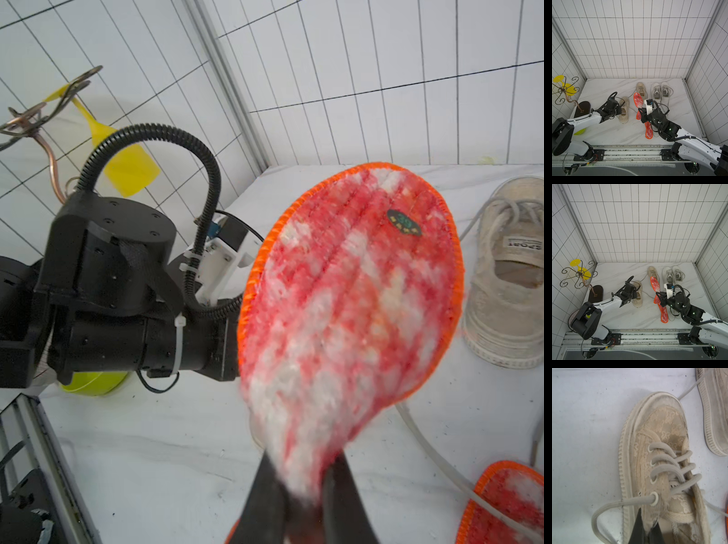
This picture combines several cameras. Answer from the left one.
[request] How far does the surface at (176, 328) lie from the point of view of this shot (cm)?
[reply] Its depth is about 24.1 centimeters.
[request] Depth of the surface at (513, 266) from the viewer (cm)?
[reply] It's roughly 28.6 centimeters from the lens.
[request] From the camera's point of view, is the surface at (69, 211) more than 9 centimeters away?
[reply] Yes
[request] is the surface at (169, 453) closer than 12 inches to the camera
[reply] No
